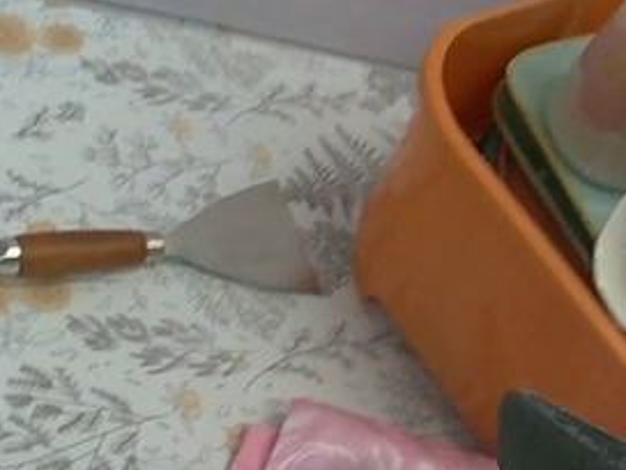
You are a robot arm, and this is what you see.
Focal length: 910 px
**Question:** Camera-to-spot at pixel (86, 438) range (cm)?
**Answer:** 47.3 cm.

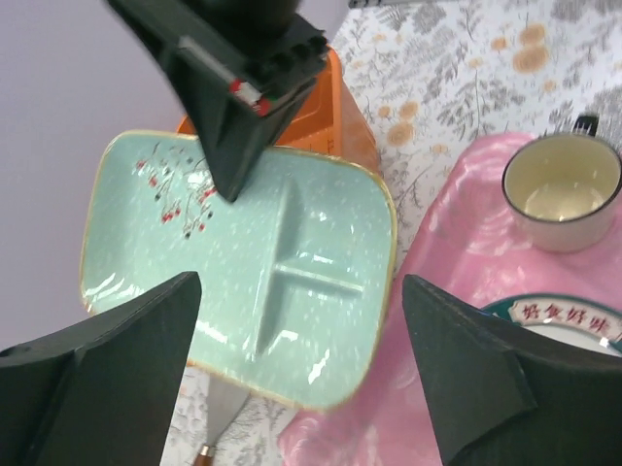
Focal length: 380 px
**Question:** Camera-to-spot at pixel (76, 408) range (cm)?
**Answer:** 7.1 cm.

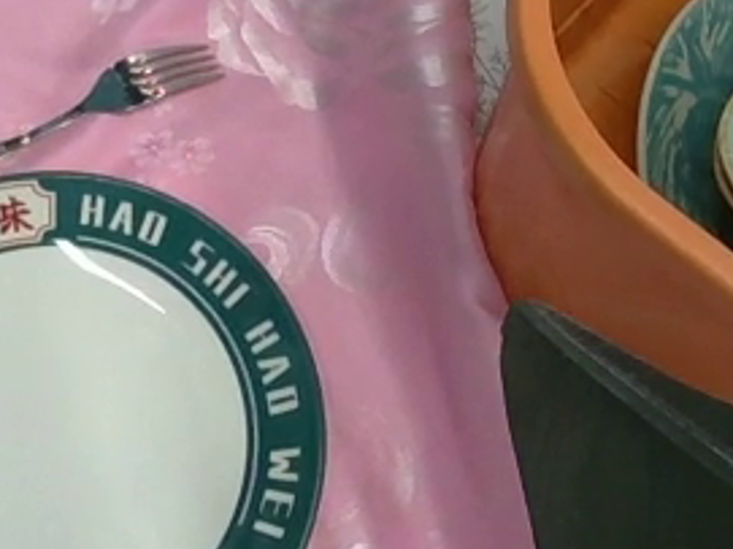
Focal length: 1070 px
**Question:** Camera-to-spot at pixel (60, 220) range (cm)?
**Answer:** 40.0 cm.

